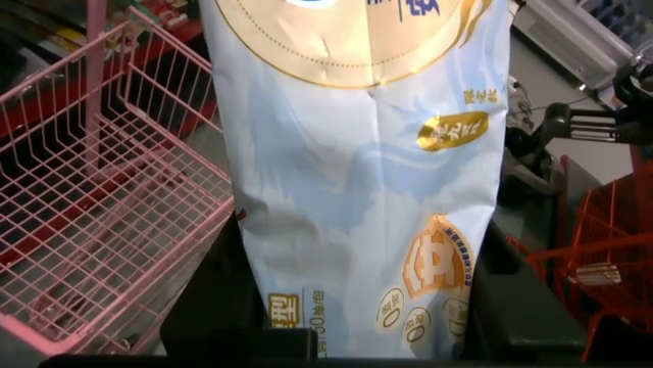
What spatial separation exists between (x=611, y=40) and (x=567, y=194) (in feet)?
4.485

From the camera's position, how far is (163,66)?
1032 mm

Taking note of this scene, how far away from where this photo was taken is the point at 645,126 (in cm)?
122.1

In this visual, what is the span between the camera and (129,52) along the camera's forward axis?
2.897 feet

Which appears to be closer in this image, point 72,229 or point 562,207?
point 72,229

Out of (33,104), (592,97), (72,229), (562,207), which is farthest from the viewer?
(592,97)

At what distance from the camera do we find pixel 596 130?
1371 mm

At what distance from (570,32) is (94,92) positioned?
286.3 cm

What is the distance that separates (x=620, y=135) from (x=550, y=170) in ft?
1.054

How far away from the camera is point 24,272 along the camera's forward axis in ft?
3.102

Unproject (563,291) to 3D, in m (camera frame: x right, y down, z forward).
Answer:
(0.924, 0.402, 1.269)

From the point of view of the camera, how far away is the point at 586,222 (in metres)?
1.077

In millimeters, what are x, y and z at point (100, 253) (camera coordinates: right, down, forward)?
(-696, 212, 1067)

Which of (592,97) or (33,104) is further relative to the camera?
(592,97)

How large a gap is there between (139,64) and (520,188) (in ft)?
5.238

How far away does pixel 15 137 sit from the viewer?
73.9 cm

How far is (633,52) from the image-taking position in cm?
220.3

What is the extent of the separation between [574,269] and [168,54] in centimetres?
138.8

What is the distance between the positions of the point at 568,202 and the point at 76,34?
1982mm

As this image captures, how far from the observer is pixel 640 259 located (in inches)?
36.92

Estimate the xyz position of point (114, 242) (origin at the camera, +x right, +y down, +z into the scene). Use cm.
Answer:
(-66.6, 18.4, 109.0)

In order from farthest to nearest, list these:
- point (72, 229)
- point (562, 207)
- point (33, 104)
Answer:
point (562, 207)
point (72, 229)
point (33, 104)
